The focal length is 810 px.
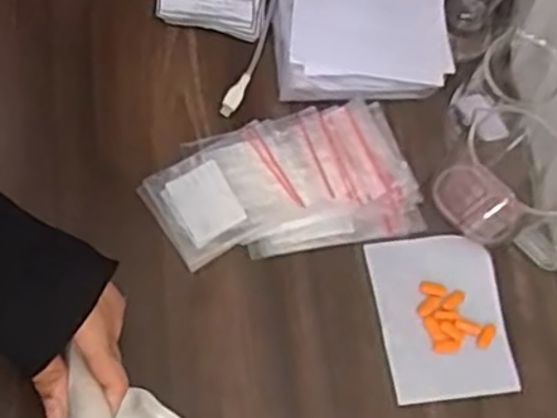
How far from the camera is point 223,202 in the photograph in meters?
0.563

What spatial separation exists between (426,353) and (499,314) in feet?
0.196

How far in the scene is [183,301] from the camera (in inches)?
21.42

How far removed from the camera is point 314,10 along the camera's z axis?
607 mm

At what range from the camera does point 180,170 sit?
1.862ft

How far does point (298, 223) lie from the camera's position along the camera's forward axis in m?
0.570

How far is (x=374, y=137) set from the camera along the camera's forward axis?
1.959ft

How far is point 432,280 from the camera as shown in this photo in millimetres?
581

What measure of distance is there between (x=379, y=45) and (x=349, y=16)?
3.0 cm

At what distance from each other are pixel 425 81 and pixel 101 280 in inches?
11.84

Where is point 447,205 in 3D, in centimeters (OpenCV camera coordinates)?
(11.3, -0.1, 58.9)

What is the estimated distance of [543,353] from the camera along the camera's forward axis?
0.578 m

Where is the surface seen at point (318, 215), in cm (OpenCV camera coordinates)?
(2.5, 0.5, 57.4)

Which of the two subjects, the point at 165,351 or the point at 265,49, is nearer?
the point at 165,351

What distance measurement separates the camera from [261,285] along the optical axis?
21.96 inches

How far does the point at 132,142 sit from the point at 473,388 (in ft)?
0.920

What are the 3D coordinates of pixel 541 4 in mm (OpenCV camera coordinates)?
(178, -142, 619)

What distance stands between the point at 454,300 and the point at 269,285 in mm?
124

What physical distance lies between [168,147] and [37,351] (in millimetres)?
208
